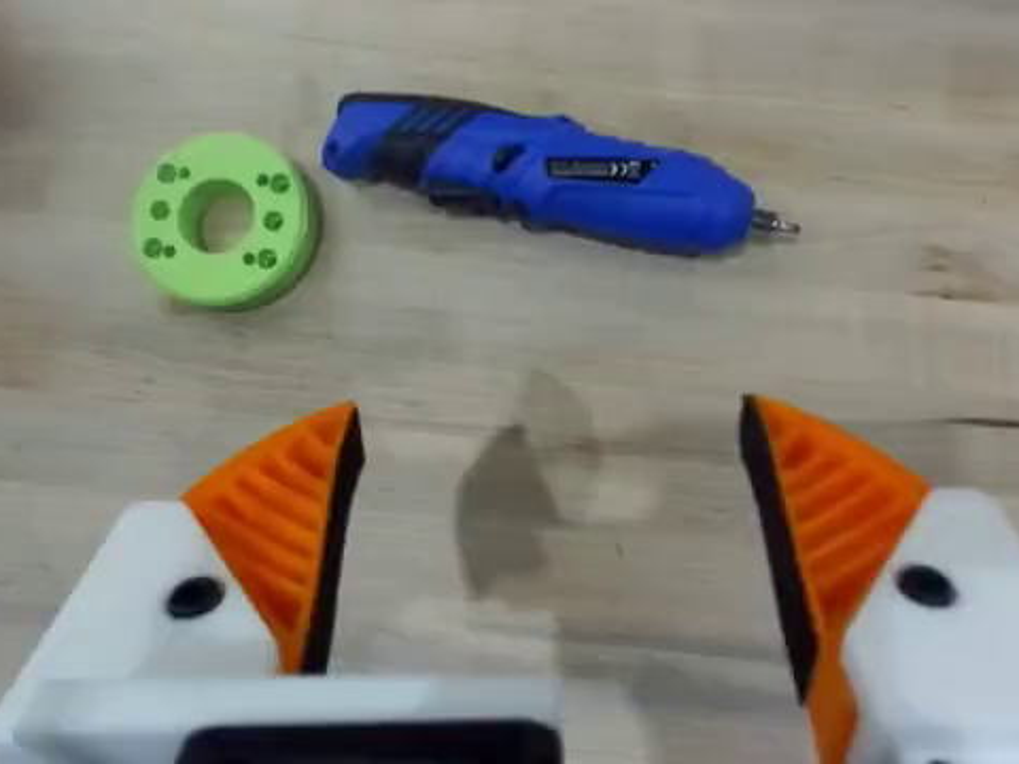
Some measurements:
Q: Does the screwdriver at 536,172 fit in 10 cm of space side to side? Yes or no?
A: Yes
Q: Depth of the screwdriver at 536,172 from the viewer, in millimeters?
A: 350
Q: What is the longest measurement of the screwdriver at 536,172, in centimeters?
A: 22.1
